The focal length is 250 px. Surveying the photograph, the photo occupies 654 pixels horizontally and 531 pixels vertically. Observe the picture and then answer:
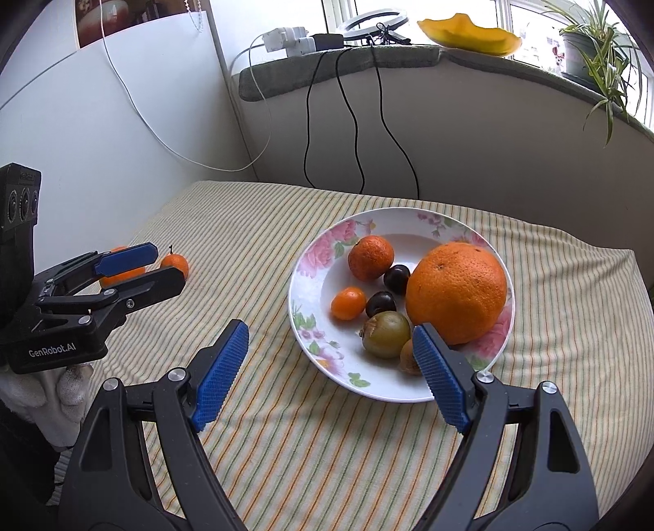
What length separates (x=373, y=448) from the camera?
12.8 centimetres

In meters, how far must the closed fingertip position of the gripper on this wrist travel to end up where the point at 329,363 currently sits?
0.04

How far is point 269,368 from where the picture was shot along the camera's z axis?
18.1 centimetres

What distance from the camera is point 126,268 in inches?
6.31

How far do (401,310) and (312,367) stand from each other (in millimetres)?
84

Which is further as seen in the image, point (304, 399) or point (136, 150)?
point (136, 150)

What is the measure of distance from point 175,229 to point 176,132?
223 mm

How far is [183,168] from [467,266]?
533 mm

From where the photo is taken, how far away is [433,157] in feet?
1.29

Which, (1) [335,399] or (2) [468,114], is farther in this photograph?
(2) [468,114]

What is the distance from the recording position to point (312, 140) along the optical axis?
0.46 meters

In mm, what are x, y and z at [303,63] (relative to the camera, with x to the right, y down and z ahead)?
(-44, -356, 357)

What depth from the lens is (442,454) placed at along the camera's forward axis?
113 millimetres

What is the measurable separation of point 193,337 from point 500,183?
51.0cm

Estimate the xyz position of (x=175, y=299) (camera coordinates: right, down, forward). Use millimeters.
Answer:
(-177, 48, 252)

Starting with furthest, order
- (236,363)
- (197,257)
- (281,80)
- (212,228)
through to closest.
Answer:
(281,80) > (212,228) > (197,257) > (236,363)

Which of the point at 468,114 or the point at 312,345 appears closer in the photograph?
the point at 312,345

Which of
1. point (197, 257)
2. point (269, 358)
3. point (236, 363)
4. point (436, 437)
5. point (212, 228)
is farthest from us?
point (212, 228)

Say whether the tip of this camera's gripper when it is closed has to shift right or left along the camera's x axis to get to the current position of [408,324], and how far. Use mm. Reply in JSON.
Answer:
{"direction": "right", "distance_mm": 54}

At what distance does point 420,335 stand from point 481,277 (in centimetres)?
5.9

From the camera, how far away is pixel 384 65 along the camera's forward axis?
307 millimetres

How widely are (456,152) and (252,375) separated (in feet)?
1.43

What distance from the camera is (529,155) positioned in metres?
0.29

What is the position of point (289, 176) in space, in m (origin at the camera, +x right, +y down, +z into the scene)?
(-0.089, -0.189, 0.556)

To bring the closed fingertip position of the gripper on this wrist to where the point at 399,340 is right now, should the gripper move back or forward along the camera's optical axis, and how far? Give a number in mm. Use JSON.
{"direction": "forward", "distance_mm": 22}

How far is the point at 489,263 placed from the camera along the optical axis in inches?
5.27

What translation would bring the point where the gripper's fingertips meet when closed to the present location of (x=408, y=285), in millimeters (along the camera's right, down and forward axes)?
(55, -17, 39)
